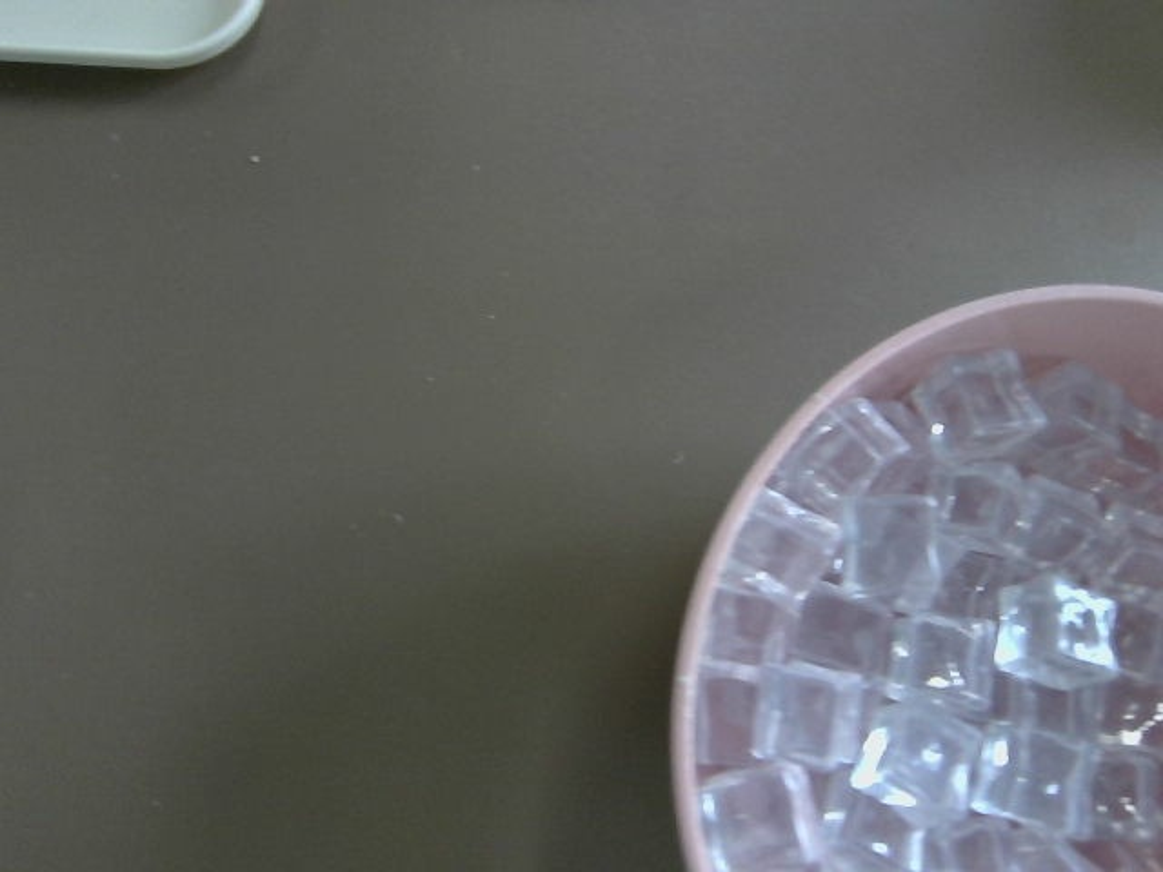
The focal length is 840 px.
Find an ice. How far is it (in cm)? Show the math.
Pixel: (1056, 625)
Edges: (1001, 626), (1111, 636)
Apparent span = sqrt((1111 - 1001)^2 + (636 - 626)^2) = 110 px
Actual span ≈ 3.0 cm
Depth = focal length * actual span / apparent span = 840 * 3.0 / 110 = 22.9 cm
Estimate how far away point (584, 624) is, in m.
0.272
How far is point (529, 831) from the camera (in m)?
0.261
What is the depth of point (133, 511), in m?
0.265
